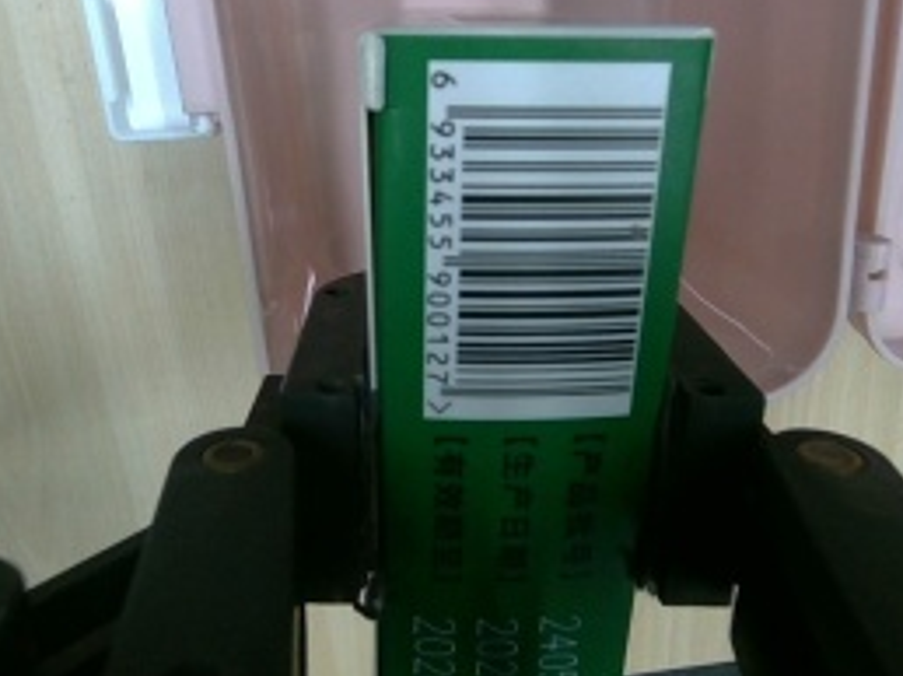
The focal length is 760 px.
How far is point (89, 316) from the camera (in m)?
0.323
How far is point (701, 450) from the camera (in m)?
0.078
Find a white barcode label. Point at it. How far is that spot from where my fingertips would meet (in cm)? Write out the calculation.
Where the fingertips would meet: pixel (478, 330), depth ≈ 11.2 cm
White barcode label: pixel (547, 127), depth ≈ 6.8 cm
Ahead = object depth - fingertip depth = 6.8 - 11.2 = -4.4 cm
Right of the fingertips ≈ 0.3 cm
Down from the fingertips ≈ -2.1 cm
Straight-line distance = sqrt(ahead^2 + right^2 + down^2) = sqrt((-4.4)^2 + 0.3^2 + (-2.1)^2) = 4.9 cm
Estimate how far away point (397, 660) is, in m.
0.088
